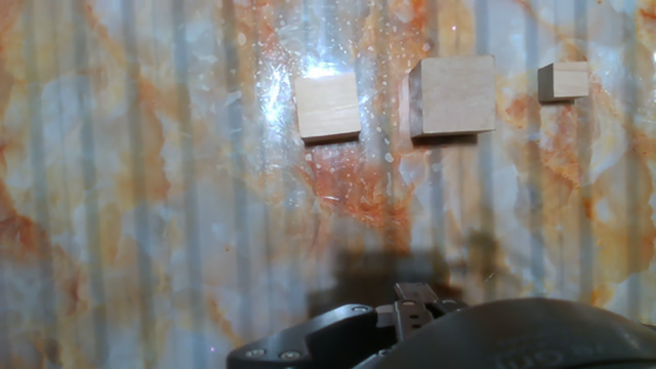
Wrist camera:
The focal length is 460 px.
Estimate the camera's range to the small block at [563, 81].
About 39.3 cm

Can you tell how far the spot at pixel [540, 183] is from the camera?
About 42.8 cm

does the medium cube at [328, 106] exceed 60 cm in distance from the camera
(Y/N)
N

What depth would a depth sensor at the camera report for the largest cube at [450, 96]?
About 36.2 cm

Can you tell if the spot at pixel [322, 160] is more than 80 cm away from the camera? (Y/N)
N

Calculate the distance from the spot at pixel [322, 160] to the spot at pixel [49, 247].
About 26.2 cm

